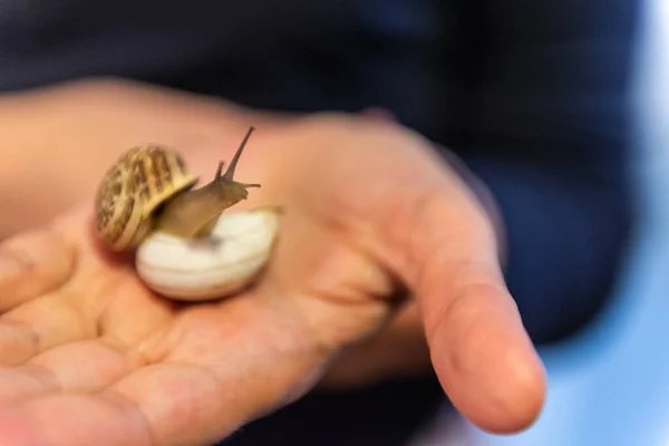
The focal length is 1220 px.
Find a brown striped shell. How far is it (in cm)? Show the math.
Location: (137, 193)
Edges: (102, 240), (171, 149)
Span in the image = √((171 - 102)² + (240 - 149)²) = 114 px
Actual span ≈ 2.3 cm
Distance from the camera = focal length × actual span / span in the image = 1220 × 2.3 / 114 = 24.6 cm
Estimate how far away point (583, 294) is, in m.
0.29
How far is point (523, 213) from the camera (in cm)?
28.9
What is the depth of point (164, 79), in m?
0.32
